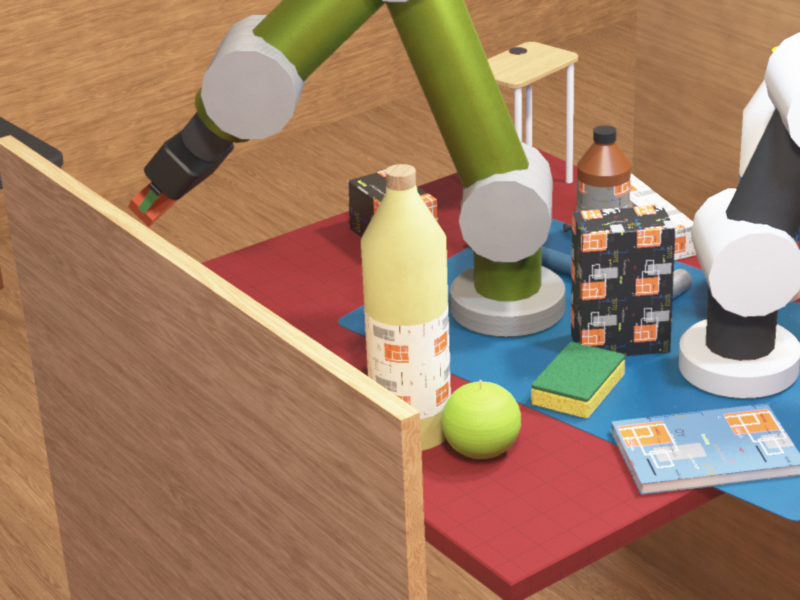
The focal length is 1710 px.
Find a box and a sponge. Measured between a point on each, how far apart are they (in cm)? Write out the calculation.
Box: at (623, 279), depth ~ 194.2 cm
Sponge: at (578, 379), depth ~ 189.9 cm
Gap in the image plane ~ 12.5 cm
Depth gap = 194.2 - 189.9 = 4.3 cm
Distance = sqrt(gap in the image plane**2 + depth gap**2) = sqrt(12.5**2 + 4.3**2) = 13.2 cm
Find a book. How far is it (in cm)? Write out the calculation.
Location: (706, 448)
Edges: (624, 458), (789, 438)
Span in the image = sqrt((789 - 624)**2 + (458 - 438)**2) = 166 px
Real span ~ 17.8 cm
Distance from the camera = focal length * real span / span in the image = 1710 * 17.8 / 166 = 183.4 cm
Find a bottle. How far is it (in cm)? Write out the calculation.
Location: (408, 302)
Edges: (365, 309), (447, 305)
Span in the image = sqrt((447 - 365)**2 + (309 - 305)**2) = 82 px
Real span ~ 8.5 cm
Distance from the camera = focal length * real span / span in the image = 1710 * 8.5 / 82 = 177.3 cm
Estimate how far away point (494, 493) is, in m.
1.764
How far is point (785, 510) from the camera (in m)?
1.716
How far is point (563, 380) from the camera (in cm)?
189.8
